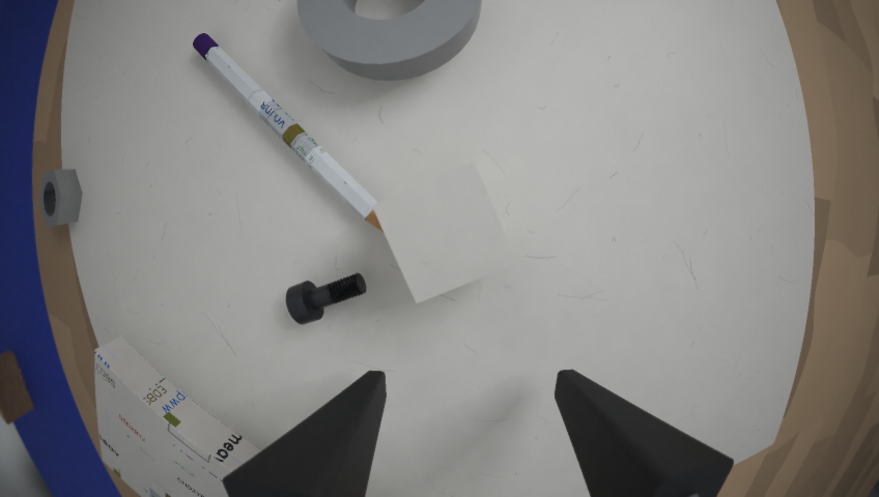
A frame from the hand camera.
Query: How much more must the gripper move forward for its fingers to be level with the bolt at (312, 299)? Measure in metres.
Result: 0.007 metres
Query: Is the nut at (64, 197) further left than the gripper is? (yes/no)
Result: yes
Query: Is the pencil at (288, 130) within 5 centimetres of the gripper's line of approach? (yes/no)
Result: no
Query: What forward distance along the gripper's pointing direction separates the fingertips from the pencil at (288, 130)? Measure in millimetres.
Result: 11 millimetres
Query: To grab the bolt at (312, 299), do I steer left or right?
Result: left
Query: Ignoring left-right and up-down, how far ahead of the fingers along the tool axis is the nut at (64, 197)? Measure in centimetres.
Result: 1.0 centimetres
